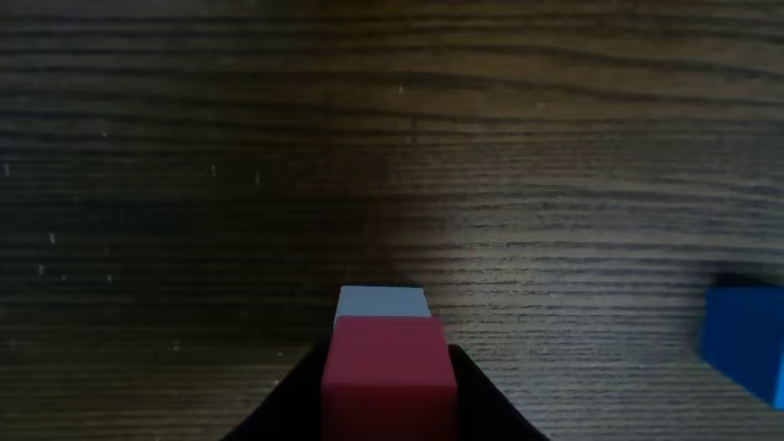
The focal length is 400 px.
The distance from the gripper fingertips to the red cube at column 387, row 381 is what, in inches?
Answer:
1.1 in
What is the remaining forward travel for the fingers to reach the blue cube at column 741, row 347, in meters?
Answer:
0.026 m
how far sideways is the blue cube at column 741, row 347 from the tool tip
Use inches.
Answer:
Right 4.2 in
